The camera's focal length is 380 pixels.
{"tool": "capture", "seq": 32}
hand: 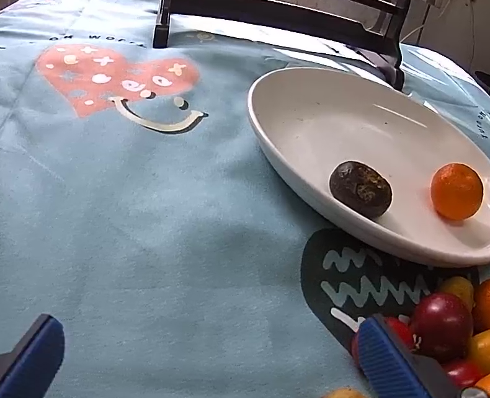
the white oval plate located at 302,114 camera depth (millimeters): 346
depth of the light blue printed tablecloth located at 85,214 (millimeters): 200
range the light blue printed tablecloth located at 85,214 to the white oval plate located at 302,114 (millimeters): 221
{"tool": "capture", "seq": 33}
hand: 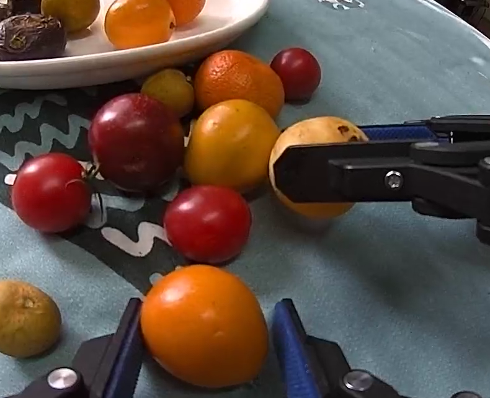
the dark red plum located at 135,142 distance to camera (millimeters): 135
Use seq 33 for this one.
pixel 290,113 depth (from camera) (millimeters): 206
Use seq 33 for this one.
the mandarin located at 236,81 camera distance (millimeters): 166
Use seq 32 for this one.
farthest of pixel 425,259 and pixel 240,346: pixel 425,259
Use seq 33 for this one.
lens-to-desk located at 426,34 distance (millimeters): 323
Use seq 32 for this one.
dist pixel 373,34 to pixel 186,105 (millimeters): 381
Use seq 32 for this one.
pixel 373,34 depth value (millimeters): 538
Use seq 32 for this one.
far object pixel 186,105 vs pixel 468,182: pixel 186,105
